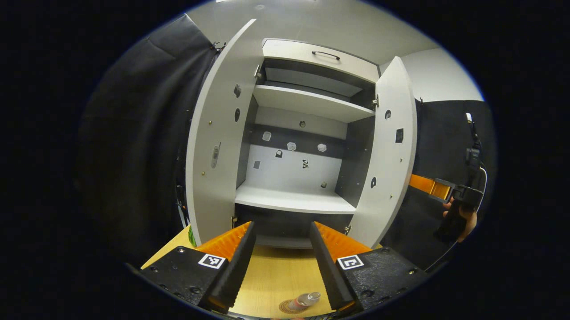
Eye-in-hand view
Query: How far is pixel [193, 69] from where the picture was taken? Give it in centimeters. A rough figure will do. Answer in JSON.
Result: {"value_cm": 49}
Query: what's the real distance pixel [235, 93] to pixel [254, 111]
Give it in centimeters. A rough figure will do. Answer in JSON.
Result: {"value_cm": 35}
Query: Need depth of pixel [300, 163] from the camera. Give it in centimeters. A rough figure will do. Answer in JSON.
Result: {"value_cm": 72}
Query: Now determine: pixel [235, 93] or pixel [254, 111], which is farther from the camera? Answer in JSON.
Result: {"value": "pixel [254, 111]"}
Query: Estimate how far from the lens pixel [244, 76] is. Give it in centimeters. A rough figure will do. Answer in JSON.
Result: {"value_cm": 29}
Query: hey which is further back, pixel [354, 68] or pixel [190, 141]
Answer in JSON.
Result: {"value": "pixel [354, 68]"}
